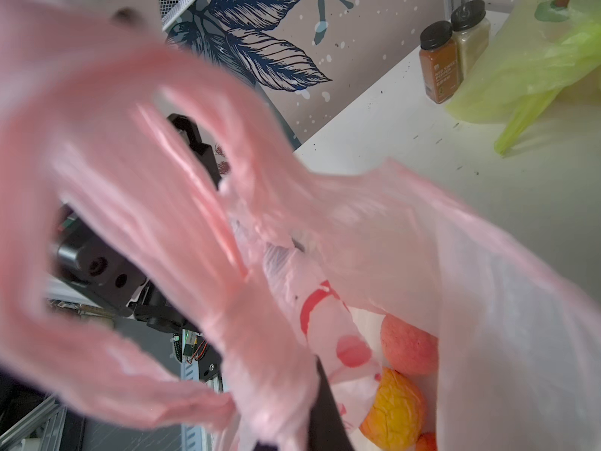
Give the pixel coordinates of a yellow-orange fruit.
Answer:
(394, 410)

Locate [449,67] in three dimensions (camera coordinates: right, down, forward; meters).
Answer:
(0.239, -0.235, 0.403)

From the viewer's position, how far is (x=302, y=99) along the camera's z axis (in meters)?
0.610

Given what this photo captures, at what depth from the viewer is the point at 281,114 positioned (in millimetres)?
618

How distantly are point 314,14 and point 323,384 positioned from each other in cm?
62.4

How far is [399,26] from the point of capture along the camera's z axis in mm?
580

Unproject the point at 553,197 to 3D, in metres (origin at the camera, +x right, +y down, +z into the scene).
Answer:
(0.298, -0.030, 0.298)

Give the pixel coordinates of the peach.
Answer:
[407,343]

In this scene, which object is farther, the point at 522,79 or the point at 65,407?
the point at 65,407

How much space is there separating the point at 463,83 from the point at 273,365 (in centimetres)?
43.4

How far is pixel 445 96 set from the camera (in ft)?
1.441

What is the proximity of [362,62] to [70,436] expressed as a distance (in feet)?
3.295

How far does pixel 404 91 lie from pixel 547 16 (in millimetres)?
278

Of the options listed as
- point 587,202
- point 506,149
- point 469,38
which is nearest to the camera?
point 587,202

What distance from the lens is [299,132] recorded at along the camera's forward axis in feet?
2.172

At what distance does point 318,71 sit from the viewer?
0.584 meters

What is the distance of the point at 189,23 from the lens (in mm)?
459

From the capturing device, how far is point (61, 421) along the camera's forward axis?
574 mm

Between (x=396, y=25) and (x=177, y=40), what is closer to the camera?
(x=177, y=40)
